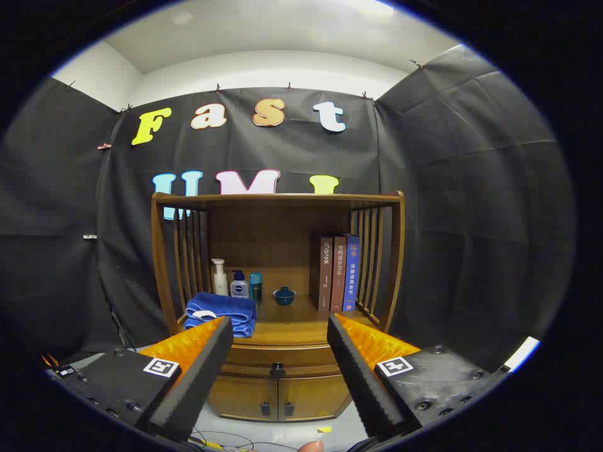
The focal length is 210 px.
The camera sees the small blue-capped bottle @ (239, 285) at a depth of 63.9 cm.
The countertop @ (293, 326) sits 50.3 cm from the camera.
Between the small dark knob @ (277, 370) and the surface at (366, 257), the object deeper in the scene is the surface at (366, 257).
